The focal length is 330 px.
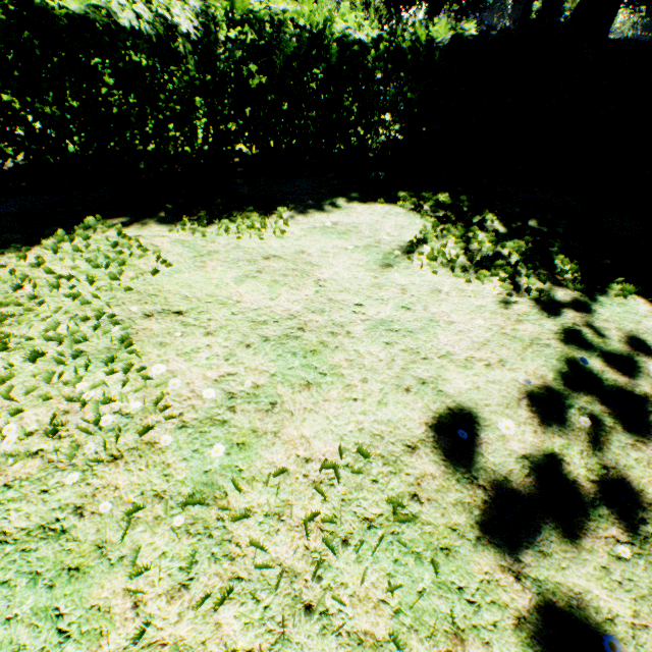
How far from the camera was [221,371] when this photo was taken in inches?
93.9

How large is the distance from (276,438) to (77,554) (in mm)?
1070

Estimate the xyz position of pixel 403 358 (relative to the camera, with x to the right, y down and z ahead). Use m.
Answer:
(0.62, 0.25, 2.59)

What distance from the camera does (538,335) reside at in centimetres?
292

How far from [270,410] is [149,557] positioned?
96 centimetres

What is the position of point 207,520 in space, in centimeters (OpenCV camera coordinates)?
(-62, 101, 170)

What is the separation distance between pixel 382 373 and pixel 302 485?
0.99 meters

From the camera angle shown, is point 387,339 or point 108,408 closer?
point 108,408

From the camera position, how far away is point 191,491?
5.87 ft

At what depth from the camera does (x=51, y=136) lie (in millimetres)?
4332

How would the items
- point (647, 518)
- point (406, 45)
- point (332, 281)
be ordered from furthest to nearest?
1. point (406, 45)
2. point (332, 281)
3. point (647, 518)

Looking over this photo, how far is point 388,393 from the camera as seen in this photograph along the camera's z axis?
2342mm

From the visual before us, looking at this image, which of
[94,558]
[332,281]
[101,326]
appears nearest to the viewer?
[94,558]

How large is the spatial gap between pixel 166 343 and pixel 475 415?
2330 millimetres

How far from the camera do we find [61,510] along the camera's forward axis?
166 centimetres

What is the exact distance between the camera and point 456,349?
270 centimetres

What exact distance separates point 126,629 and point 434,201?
19.0 feet

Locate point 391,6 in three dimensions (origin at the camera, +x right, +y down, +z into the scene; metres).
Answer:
(9.77, -47.48, 48.47)

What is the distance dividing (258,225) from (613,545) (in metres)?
4.28

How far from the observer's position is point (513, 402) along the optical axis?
232 centimetres

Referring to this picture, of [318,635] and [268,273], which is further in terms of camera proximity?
[268,273]

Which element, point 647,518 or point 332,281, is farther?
point 332,281

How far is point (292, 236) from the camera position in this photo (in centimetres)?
408
